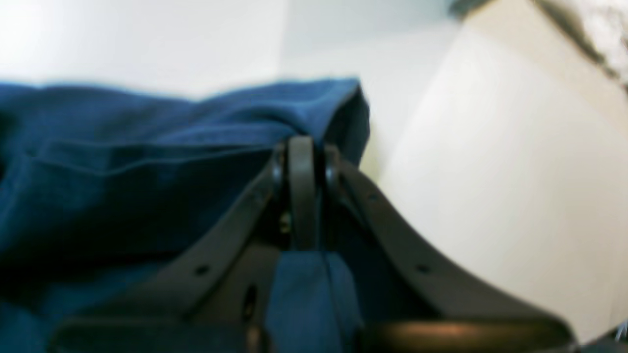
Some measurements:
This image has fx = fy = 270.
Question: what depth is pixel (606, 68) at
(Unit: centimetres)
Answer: 34.1 cm

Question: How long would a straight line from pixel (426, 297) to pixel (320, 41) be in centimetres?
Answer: 19.4 cm

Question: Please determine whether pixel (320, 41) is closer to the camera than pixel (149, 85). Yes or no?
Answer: No

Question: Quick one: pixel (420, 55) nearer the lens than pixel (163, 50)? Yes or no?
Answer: No

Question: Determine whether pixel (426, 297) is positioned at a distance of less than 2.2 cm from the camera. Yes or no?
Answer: No

